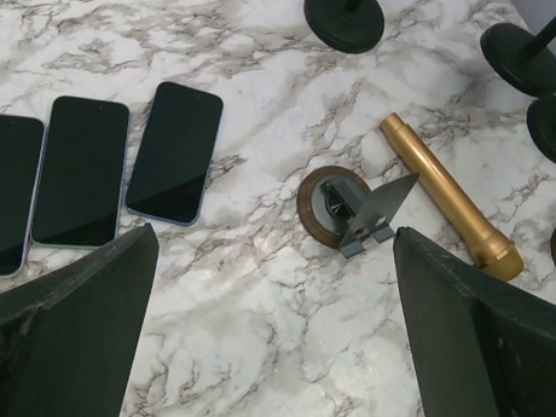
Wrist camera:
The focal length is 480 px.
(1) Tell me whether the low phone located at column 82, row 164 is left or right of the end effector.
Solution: left
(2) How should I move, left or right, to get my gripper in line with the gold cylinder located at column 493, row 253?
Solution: right
